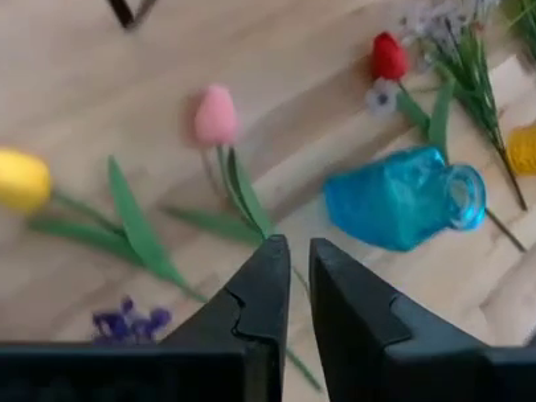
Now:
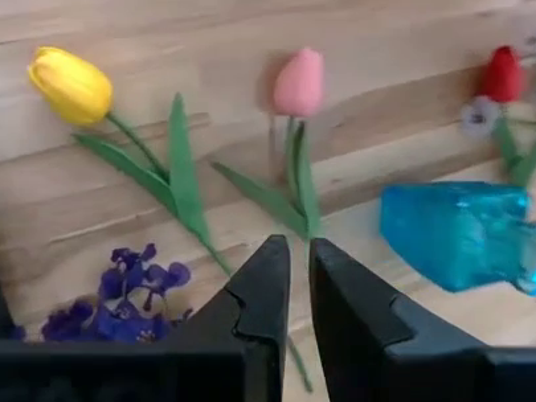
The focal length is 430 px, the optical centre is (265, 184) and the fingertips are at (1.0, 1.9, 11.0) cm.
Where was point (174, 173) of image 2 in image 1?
[129, 229]
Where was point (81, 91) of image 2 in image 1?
[21, 181]
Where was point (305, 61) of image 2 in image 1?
[215, 96]
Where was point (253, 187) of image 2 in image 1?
[205, 219]
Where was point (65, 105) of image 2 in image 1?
[10, 197]
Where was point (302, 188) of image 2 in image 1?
[249, 206]
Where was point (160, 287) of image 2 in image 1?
[146, 331]
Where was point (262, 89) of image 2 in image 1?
[184, 130]
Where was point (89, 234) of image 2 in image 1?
[67, 309]
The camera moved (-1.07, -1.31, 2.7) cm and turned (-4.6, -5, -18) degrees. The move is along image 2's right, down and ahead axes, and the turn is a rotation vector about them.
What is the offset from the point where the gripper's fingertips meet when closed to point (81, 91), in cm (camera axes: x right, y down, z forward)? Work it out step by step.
Match in image 1: (21, 181)
Lens distortion: small, but the parallax is too slight for a reliable depth
Depth by eye: about 23.2 cm
Right of the camera = (x - centre x) * depth / focal length = (81 - 265) * 23.2 / 430 = -9.9 cm
Down from the camera = (y - centre y) * depth / focal length = (91 - 184) * 23.2 / 430 = -5.0 cm
From the fingertips = (right, down, depth) - fingertips = (-9.9, -5.0, 23.2) - (1.0, 1.9, 11.0) = (-10.9, -6.9, 12.2) cm
Would the fingertips close on that exact spot? no
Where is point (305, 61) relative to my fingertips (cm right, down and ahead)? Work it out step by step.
Match in image 1: (215, 96)
Lens distortion: small
With the camera's turn undone = (215, 96) rotated by (4.6, 5, 18) degrees = (287, 55)
Shift in x = 287 - 305 = -18 px
Pixels from centre = 287 - 265 = 22 px
Depth = (focal length * move right - pixels from centre * move ahead) / shift = (430 * (-1.07) - 22 * 2.7) / (-18) = (-460.1 - 59.4) / (-18) = -519.5 / (-18) = 28.9 cm
Right of the camera = (x - centre x) * depth / focal length = (305 - 265) * 28.9 / 430 = 2.7 cm
Down from the camera = (y - centre y) * depth / focal length = (61 - 184) * 28.9 / 430 = -8.3 cm
From the fingertips = (right, down, depth) - fingertips = (2.7, -8.3, 28.9) - (1.0, 1.9, 11.0) = (1.7, -10.2, 17.9) cm
Would the fingertips close on that exact spot? no
